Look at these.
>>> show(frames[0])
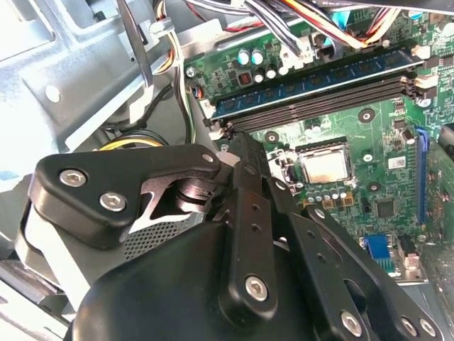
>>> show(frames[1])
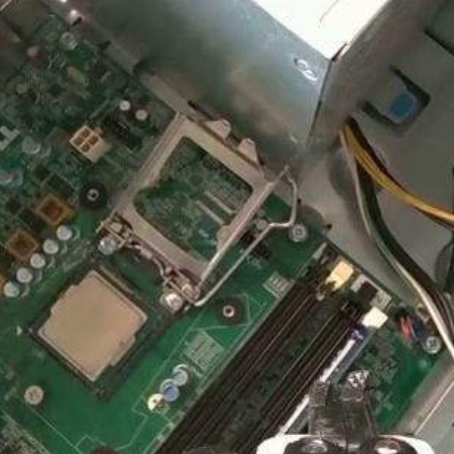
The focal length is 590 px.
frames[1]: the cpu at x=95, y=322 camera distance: 23.0cm.
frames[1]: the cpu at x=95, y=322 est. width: 3.4cm.
